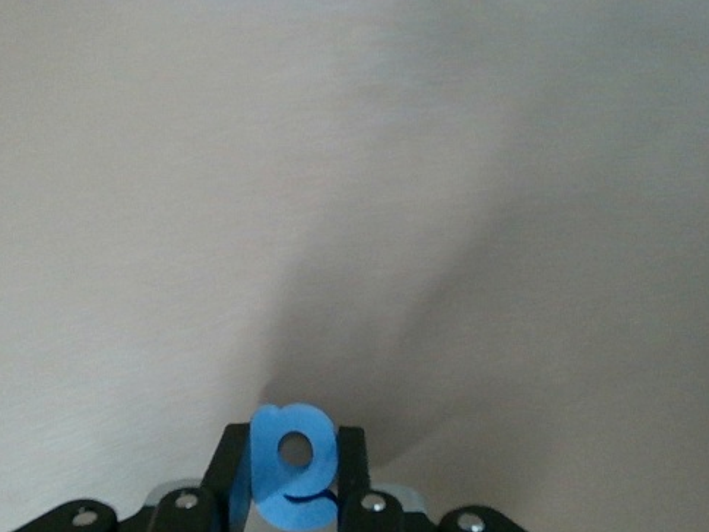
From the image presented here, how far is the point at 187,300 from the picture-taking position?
16.6 cm

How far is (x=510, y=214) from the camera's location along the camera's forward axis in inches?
6.49

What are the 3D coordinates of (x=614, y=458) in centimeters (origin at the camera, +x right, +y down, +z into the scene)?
(7.5, 5.5, 16.6)

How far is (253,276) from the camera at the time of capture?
0.166 m

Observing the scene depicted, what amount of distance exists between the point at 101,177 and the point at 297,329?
7.4cm

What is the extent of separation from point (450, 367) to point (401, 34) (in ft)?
0.320

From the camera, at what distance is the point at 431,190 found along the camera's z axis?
0.541ft

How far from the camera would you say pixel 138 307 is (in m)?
0.166

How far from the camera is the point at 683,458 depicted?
0.166 m

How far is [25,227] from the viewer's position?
0.166m

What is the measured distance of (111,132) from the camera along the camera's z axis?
0.541ft

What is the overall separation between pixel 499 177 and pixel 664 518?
109 mm

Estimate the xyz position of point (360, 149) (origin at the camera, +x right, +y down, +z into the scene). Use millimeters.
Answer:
(2, -34, 165)

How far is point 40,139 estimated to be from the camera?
0.165 metres

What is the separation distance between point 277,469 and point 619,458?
98mm

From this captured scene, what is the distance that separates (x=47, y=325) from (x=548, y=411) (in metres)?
0.151

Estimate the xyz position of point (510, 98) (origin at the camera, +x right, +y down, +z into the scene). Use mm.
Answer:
(45, -48, 164)

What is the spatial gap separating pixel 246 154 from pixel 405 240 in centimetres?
5.3
